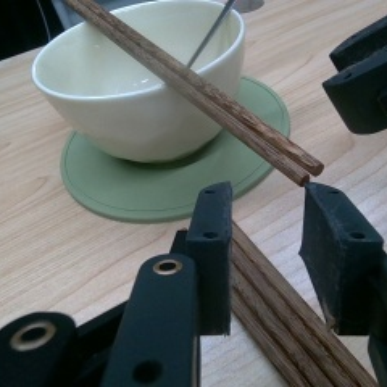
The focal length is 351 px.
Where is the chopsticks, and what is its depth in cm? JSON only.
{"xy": [199, 86], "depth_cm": 14.4}
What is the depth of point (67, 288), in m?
0.176
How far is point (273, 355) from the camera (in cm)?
13.7
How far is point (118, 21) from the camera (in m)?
0.201
